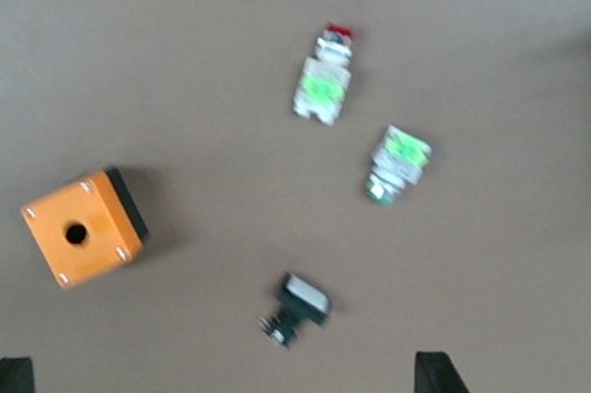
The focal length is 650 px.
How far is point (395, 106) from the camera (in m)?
0.58
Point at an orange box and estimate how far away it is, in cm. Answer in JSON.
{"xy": [88, 228], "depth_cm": 54.7}
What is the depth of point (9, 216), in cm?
61.9
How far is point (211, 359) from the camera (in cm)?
62.5
